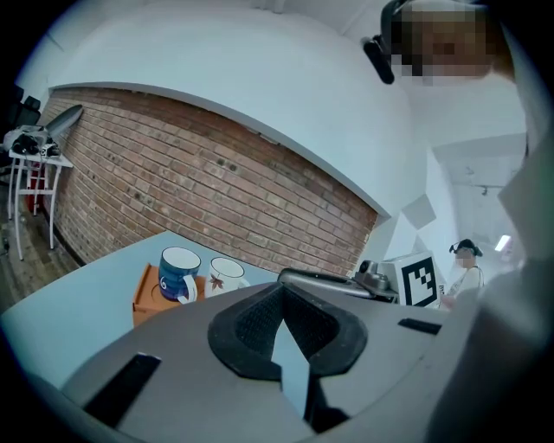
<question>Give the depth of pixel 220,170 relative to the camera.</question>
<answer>603 mm</answer>
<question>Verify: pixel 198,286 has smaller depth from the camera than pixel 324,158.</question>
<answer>Yes</answer>
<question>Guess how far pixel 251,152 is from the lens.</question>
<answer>628 mm</answer>
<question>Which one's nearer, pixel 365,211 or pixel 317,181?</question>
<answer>Pixel 317,181</answer>
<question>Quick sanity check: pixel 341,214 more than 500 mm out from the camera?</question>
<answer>Yes</answer>
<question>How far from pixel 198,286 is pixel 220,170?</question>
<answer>543 mm</answer>
